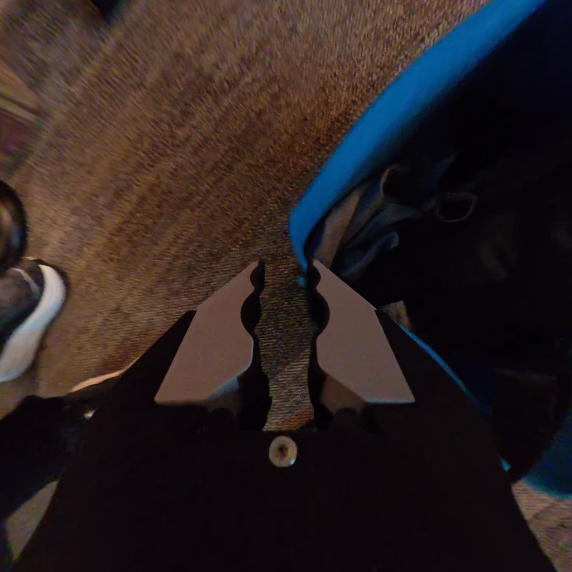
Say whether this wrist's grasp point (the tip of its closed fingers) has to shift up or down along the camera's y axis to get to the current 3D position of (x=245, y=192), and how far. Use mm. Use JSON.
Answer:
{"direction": "up", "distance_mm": 176}

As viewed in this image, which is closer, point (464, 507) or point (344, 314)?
point (464, 507)

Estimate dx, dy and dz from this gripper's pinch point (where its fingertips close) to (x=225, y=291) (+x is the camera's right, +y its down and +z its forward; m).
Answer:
(-0.026, 0.017, -0.049)

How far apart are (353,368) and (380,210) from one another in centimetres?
32.0

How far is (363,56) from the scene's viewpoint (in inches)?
17.43

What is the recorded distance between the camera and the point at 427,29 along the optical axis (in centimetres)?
42.6

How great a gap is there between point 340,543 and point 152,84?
0.71 m

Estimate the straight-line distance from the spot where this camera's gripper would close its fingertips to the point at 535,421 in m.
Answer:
0.23

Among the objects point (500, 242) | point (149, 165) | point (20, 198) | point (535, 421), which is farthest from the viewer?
point (20, 198)

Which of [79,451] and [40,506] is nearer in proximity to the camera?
[79,451]

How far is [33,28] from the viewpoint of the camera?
532mm

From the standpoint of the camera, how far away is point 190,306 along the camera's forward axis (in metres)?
0.52

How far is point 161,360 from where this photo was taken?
7.5 centimetres

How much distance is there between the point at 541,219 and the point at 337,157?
206 millimetres

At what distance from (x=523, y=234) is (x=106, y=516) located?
0.33 meters

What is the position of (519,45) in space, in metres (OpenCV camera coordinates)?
(0.204, -0.210, 0.210)

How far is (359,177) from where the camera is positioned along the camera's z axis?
25.2 centimetres

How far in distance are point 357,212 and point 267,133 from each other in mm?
277

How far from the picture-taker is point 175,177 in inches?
19.95

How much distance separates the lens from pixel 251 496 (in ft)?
0.14

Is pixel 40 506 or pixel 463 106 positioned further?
pixel 40 506

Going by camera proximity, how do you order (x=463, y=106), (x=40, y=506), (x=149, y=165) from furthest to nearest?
(x=40, y=506) > (x=149, y=165) > (x=463, y=106)

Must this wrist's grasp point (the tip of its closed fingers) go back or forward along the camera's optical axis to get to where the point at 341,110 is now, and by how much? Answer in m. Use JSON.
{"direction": "forward", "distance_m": 0.301}

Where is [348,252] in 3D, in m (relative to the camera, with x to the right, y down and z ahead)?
(0.089, -0.047, 0.342)

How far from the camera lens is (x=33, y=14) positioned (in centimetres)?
53.0

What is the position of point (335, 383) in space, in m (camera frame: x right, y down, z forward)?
(0.014, 0.027, 0.067)

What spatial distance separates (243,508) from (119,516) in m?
0.02
